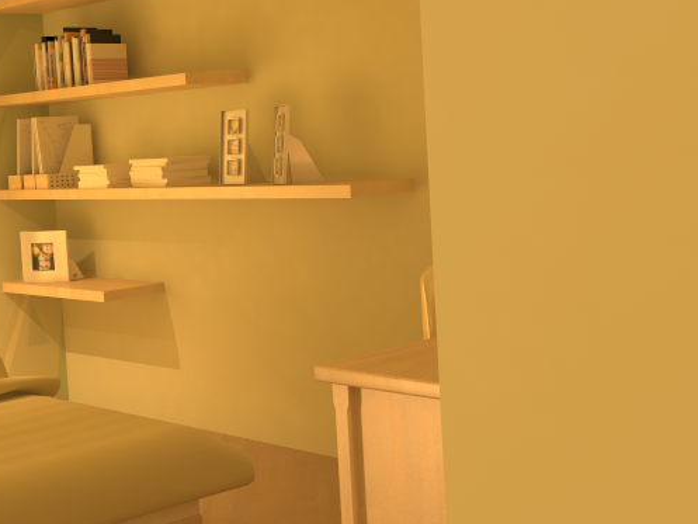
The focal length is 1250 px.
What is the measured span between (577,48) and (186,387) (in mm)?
3877

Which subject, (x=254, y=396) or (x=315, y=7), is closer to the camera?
(x=315, y=7)

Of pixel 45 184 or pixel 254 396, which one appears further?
pixel 45 184

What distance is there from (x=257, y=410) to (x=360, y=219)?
3.03 ft

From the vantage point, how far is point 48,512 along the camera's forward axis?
273 centimetres

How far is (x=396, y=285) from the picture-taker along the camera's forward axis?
4133 mm

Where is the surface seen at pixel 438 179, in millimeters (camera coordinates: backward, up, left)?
(-1389, 92, -98)

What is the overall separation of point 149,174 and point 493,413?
10.9 ft

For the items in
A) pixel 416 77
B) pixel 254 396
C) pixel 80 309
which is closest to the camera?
pixel 416 77

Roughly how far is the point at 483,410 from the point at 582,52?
401 millimetres

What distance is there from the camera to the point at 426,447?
2.17 m

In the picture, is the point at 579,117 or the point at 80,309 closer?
the point at 579,117

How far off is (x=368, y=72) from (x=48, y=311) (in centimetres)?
212

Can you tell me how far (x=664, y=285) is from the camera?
4.00 ft

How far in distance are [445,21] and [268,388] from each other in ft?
11.0

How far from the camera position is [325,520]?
12.2 ft

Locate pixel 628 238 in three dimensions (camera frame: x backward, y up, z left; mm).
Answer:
(-1239, 24, -269)

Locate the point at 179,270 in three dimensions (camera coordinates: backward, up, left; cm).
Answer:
(-491, -3, 67)

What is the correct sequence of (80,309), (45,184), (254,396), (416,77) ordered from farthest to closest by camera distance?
(80,309) → (45,184) → (254,396) → (416,77)

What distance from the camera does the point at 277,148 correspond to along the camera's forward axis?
417 cm

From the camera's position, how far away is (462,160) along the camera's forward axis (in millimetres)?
1363

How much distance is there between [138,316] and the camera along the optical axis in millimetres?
5128

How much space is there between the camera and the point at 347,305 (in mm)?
4294
